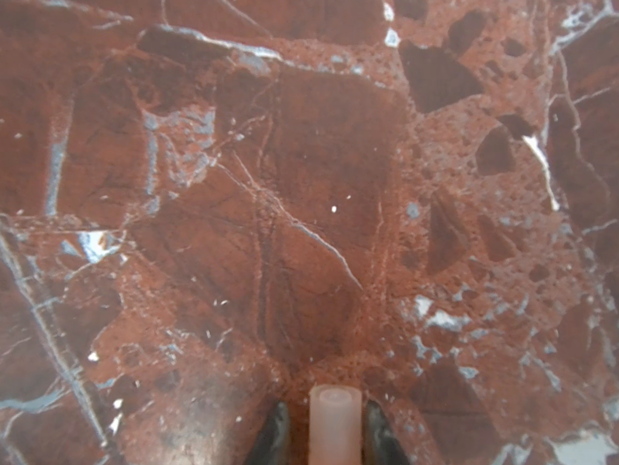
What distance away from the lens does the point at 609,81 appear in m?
0.112

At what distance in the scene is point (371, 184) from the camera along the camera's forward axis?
10.6 cm

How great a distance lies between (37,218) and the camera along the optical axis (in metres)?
0.103

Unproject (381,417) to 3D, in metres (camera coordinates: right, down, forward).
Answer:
(0.019, 0.046, 0.081)

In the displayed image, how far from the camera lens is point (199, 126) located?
0.107 m

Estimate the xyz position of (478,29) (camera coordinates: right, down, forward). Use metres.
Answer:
(0.063, -0.070, 0.113)

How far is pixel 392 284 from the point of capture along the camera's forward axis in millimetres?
103

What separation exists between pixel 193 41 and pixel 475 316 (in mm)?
132

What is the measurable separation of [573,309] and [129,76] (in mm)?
170

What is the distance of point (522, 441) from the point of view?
9.8cm

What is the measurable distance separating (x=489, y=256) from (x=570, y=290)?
0.031 meters

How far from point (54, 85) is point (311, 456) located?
5.52 inches

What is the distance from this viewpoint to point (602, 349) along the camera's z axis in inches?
3.99

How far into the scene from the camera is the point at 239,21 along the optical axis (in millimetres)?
112

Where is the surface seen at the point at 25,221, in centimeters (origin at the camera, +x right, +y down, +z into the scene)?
(-9.1, -0.3, 10.3)

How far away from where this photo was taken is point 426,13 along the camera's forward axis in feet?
0.371

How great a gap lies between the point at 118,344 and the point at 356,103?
0.108 metres

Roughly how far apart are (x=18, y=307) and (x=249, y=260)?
2.87 inches
